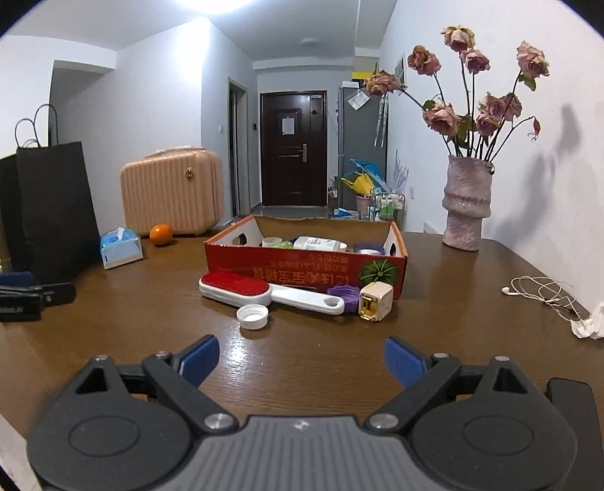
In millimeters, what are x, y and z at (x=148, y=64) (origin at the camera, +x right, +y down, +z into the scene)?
(-1826, -2443, 2266)

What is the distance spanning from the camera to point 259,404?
0.795 ft

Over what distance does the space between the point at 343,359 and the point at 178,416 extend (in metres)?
0.262

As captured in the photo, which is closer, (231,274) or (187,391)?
(187,391)

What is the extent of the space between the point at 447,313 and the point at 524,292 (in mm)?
226

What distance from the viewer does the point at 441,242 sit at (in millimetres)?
712

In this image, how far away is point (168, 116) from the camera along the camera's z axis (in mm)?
2527

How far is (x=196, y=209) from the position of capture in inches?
28.15

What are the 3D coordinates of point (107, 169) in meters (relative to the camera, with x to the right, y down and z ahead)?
(-2.513, -1.312, 2.806)

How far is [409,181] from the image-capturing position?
78.58 inches

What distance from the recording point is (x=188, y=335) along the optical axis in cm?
33.8

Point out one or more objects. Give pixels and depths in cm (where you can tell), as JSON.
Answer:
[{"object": "white bottle cap", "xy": [252, 317], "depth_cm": 35.8}, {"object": "red-faced lint brush", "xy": [236, 289], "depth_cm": 39.9}, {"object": "wooden table", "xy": [453, 340], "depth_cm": 32.2}, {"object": "purple cap", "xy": [342, 294]}, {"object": "cream plug adapter", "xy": [376, 305], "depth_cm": 36.0}, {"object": "red cardboard box", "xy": [302, 270], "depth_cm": 43.6}]

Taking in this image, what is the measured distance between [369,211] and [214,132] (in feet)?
6.738

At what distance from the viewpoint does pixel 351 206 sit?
321.5cm

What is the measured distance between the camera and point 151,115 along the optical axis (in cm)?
252.5

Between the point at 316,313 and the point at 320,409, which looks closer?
the point at 320,409

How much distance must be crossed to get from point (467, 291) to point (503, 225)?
483mm

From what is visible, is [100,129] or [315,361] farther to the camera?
[100,129]
